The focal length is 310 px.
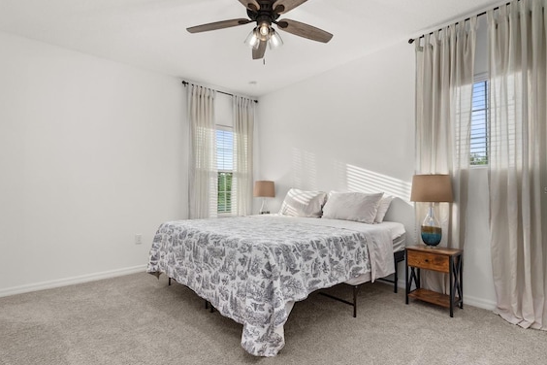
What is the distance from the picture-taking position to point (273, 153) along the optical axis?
5311 millimetres

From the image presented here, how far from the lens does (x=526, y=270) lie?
2527mm

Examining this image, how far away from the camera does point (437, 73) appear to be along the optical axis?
320 cm

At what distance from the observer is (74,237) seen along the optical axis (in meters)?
3.66

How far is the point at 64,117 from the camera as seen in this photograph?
365 cm

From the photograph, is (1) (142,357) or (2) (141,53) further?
(2) (141,53)

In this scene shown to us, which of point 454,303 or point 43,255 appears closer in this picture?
point 454,303

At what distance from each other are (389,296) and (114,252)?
332cm

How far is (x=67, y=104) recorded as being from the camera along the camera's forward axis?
12.0 feet

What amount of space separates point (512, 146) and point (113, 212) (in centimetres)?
433

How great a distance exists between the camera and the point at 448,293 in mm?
3001

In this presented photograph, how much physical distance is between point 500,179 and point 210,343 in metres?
2.73

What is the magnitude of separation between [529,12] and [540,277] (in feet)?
7.07

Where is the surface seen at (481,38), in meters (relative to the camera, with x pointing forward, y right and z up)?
(3.01, 1.95, 1.35)

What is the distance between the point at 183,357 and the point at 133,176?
283cm

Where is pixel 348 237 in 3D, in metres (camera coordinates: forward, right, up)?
(2.72, 0.65, -0.48)

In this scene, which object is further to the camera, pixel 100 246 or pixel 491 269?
pixel 100 246

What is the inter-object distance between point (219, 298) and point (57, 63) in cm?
331

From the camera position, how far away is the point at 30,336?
2.27m

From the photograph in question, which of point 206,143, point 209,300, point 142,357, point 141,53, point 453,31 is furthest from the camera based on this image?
point 206,143

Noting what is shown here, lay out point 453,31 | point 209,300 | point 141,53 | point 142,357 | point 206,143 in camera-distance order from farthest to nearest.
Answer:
1. point 206,143
2. point 141,53
3. point 453,31
4. point 209,300
5. point 142,357

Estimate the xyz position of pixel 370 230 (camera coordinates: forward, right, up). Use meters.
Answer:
(2.97, 0.91, -0.45)

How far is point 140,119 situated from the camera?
4272 millimetres
